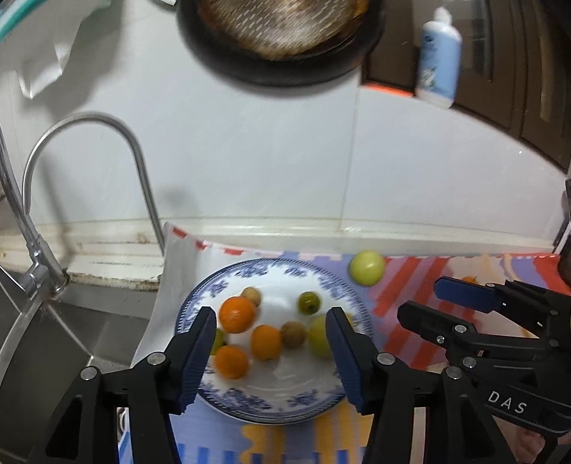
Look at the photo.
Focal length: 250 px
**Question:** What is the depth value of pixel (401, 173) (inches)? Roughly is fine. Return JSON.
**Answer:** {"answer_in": 12}

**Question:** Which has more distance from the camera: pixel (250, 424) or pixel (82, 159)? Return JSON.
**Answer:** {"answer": "pixel (82, 159)"}

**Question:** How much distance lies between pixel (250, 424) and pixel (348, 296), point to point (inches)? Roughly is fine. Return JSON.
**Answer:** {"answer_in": 7}

